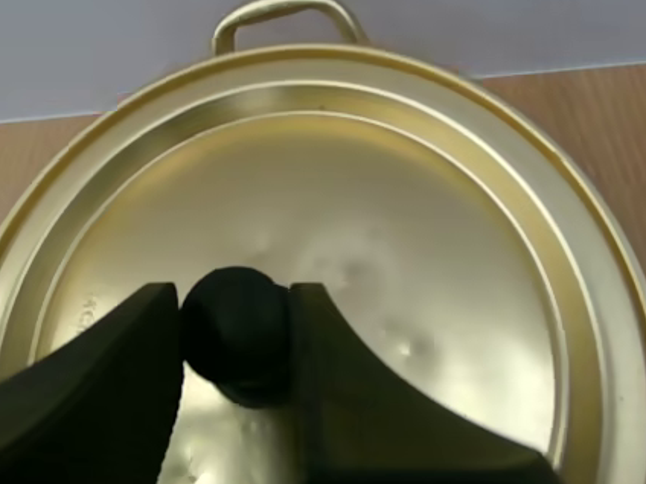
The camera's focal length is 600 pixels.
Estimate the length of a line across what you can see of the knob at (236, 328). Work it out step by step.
Actual size: about 3.0 cm
Edges: (234, 266), (239, 403)
Apparent size = sqrt((239 - 234)^2 + (403 - 266)^2) = 137 px
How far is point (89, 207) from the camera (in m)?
0.19
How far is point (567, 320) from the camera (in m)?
0.15
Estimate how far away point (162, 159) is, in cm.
19.7
